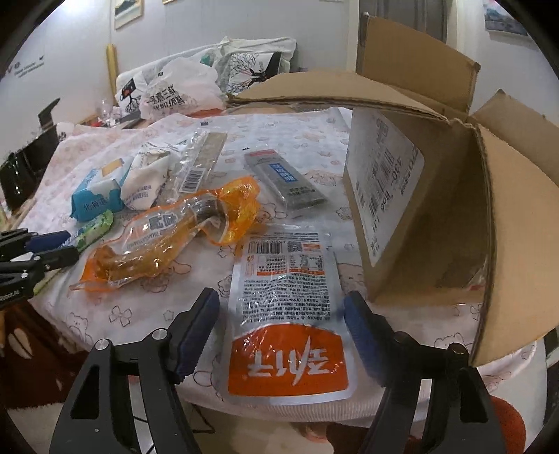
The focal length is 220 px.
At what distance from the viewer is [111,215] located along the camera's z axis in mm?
171

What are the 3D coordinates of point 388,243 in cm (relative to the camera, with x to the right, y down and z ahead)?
(5.5, 0.3, 9.9)

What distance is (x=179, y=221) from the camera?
0.512ft

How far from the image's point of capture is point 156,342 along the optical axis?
6.6 centimetres

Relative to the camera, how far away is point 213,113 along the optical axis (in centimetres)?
47.9

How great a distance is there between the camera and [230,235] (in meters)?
0.15

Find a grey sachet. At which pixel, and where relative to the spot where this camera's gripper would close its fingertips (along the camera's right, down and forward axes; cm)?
(283, 181), offset (0.3, -9.0, 7.1)

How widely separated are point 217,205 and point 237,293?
0.250 ft

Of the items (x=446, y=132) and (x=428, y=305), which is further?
(x=428, y=305)

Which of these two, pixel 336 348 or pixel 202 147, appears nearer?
pixel 336 348

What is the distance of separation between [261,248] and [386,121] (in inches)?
4.55

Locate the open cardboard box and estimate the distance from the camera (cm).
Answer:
(436, 209), 6.7 cm

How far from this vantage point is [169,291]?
0.13 meters

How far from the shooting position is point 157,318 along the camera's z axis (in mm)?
113

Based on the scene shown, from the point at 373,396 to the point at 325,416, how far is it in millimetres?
28

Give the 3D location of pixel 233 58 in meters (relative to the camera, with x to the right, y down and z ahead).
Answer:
(-0.335, -1.324, 1.151)

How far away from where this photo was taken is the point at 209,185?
21.4cm

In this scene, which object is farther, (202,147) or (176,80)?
(176,80)

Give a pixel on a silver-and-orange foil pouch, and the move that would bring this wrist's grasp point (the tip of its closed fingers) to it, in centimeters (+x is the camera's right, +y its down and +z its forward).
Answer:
(288, 314), offset (0.4, 0.6, -1.5)

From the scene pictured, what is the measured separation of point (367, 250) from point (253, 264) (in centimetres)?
7.6
